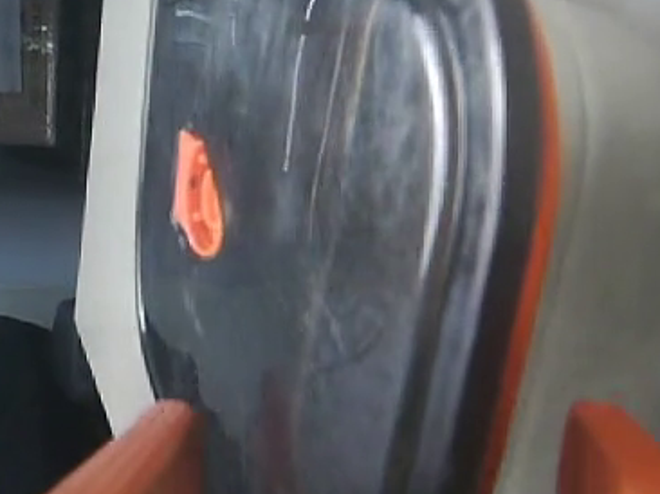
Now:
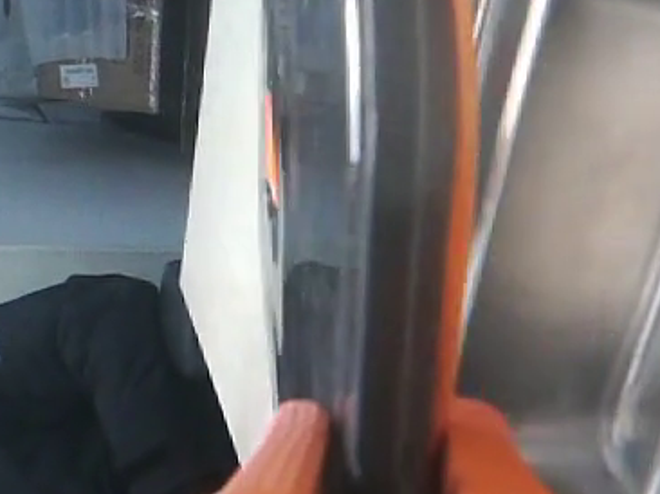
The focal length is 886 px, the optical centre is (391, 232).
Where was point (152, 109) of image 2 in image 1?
[49, 141]
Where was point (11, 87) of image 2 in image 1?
out of view
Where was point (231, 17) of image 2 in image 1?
[123, 51]
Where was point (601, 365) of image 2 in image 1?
hidden
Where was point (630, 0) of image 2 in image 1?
hidden
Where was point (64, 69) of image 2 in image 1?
out of view
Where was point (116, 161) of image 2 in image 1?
[12, 198]
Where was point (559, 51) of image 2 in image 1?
hidden
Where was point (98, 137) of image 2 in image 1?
out of view
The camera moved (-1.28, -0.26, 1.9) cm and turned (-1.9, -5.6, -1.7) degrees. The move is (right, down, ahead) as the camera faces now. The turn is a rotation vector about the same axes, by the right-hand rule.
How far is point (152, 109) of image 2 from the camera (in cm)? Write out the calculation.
Match in image 1: (49, 141)
Lens distortion: small
Without the rotation = (49, 141) rotated by (1.9, 5.6, 1.7) degrees = (147, 106)
Disparity in x = 147 - 152 = -5 px, too small to triangulate
Estimated depth ≈ 190.1 cm
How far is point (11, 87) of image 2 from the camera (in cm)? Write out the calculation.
Match in image 1: out of view, so can't triangulate
Estimated depth ≈ 201.6 cm
